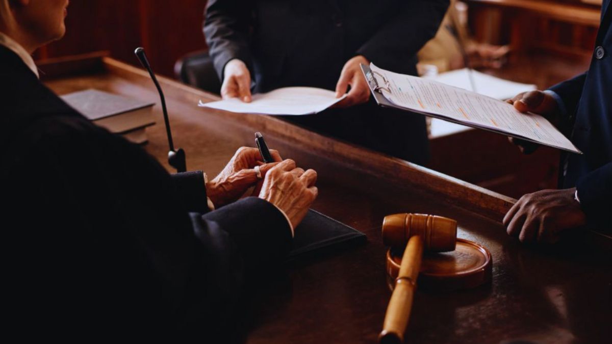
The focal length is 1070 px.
### Tell me the distance from the viewpoint to the black leather folder. Report lengths in m.
1.84 m

